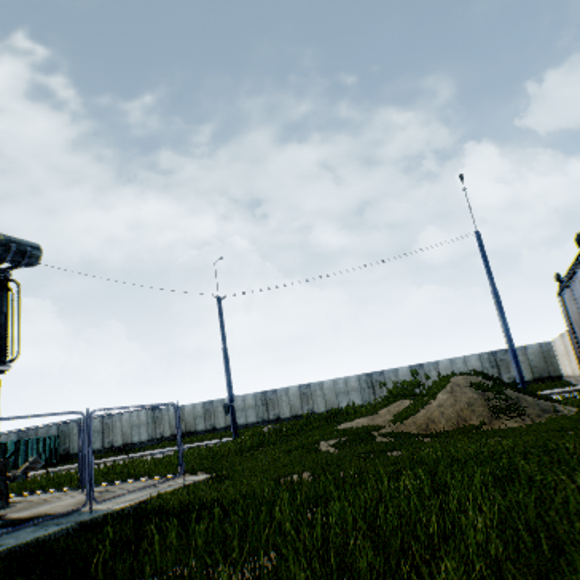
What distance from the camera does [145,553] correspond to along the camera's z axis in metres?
7.13

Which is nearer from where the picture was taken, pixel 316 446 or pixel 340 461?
pixel 340 461

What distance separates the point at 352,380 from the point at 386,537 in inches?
1779

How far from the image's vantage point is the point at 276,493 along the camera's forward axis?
380 inches

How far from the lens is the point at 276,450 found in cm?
1699

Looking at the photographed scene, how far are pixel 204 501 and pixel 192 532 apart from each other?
330 centimetres

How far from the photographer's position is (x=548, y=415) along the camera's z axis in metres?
17.2

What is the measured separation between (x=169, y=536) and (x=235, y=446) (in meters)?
12.4

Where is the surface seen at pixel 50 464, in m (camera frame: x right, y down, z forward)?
(-20.02, 14.27, 43.37)

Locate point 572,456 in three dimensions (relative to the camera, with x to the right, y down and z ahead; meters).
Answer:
(4.26, 2.48, 8.15)

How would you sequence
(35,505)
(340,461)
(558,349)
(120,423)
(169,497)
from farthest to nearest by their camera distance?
1. (120,423)
2. (558,349)
3. (35,505)
4. (340,461)
5. (169,497)

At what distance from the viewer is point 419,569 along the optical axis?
14.1ft

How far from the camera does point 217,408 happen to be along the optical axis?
2137 inches

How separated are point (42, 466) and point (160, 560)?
37513 mm

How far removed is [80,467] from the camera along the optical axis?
16552 millimetres

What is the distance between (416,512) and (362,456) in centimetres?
773

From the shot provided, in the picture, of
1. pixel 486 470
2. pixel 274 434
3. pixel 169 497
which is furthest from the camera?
pixel 274 434

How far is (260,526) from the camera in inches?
267

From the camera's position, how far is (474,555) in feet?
13.6

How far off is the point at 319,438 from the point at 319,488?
8.11m

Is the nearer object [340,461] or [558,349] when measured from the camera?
[340,461]

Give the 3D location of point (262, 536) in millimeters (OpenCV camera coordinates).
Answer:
(-373, 3072, 6779)
